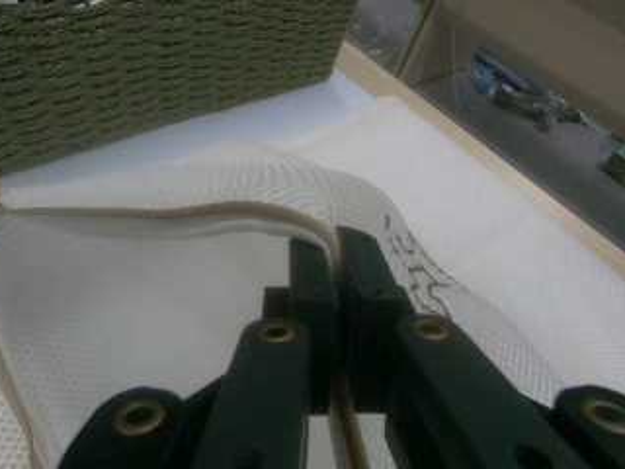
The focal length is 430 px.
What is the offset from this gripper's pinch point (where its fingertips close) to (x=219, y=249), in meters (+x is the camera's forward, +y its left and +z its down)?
(0.046, 0.038, -0.003)

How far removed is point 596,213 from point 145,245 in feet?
6.416

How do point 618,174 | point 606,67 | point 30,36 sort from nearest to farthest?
point 30,36, point 606,67, point 618,174

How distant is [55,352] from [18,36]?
0.570 ft

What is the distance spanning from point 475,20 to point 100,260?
1.731m

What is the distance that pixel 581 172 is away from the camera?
1862 mm

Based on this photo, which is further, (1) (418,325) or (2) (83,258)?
(2) (83,258)

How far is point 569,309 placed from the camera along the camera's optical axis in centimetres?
32.5

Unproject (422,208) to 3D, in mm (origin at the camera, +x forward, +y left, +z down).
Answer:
(355, -90, -22)

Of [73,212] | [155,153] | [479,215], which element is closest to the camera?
[73,212]

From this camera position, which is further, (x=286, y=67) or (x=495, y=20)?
(x=495, y=20)

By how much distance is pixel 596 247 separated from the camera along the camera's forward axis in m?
0.385

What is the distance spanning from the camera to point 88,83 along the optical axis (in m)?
0.256

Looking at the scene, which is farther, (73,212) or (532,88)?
(532,88)

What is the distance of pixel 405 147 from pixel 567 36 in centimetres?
135.4

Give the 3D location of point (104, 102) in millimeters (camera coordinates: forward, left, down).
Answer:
(273, 138, -88)

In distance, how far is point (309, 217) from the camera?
0.116 metres

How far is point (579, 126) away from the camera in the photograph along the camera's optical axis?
2120mm

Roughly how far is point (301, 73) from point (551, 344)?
30.6 centimetres

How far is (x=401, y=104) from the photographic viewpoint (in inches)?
17.01

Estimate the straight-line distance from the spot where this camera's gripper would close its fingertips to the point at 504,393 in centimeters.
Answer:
6.1

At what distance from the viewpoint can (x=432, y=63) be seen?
72.03 inches

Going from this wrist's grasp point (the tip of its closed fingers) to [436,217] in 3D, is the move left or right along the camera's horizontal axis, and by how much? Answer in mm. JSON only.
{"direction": "right", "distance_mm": 98}

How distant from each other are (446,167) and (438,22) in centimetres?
147.9

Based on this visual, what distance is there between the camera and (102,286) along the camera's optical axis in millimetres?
150

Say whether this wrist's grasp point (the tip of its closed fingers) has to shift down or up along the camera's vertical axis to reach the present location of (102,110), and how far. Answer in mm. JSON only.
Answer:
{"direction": "up", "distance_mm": 92}

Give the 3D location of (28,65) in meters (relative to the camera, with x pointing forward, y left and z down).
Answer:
(0.226, 0.158, -0.094)
